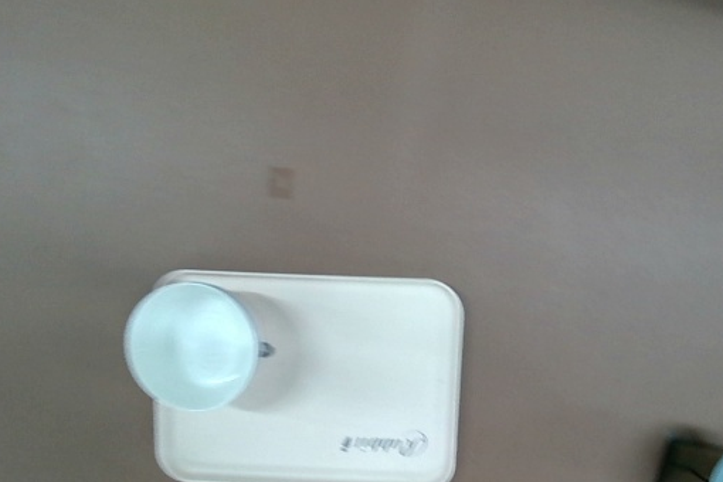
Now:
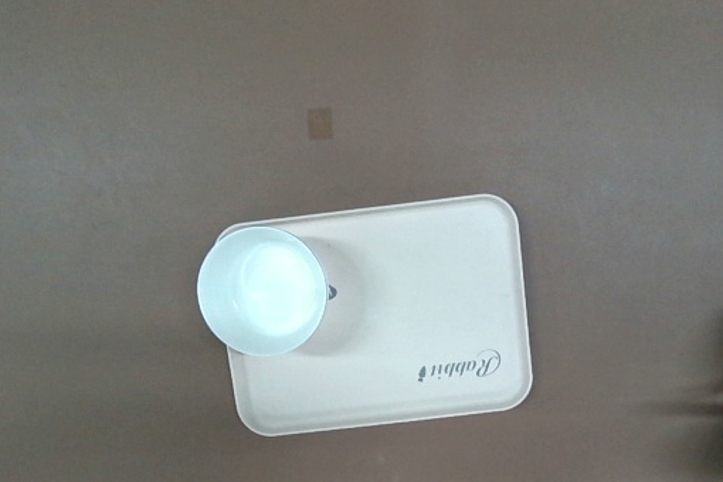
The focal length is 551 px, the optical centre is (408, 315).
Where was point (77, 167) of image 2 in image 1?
[29, 186]
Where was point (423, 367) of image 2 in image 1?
[347, 438]
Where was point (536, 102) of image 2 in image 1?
[499, 196]
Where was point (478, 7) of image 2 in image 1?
[455, 93]
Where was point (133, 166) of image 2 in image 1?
[87, 194]
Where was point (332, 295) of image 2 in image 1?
[268, 353]
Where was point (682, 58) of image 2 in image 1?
[651, 176]
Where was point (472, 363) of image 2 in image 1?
[398, 442]
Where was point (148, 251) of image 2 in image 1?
[89, 280]
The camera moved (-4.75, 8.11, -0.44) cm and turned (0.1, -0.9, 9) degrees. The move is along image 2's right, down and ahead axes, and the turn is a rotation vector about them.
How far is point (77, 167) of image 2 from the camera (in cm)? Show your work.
Same point in image 1: (29, 186)
Lens distortion: small
With the camera's turn undone = (29, 186) rotated by (-0.1, 0.9, -9) degrees = (27, 248)
Disparity in y = 248 - 167 = 81 px
Pixels from centre = 248 - 315 = -67 px
Depth = (focal length · move down - pixels from centre · move ahead) / disparity = (551 · 8.11 - (-67) · (-0.44)) / 81 = (4468.61 - 29.48) / 81 = 4439.13 / 81 = 54.8 cm
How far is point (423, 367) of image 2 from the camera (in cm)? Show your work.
Same point in image 1: (347, 438)
Lens distortion: small
With the camera's turn undone = (347, 438) rotated by (-0.1, 0.9, -9) degrees = (376, 446)
Disparity in y = 446 - 367 = 79 px
Pixels from centre = 446 - 315 = 131 px
Depth = (focal length · move down - pixels from centre · move ahead) / disparity = (551 · 8.11 - 131 · (-0.44)) / 79 = (4468.61 - (-57.64)) / 79 = 4526.25 / 79 = 57.3 cm
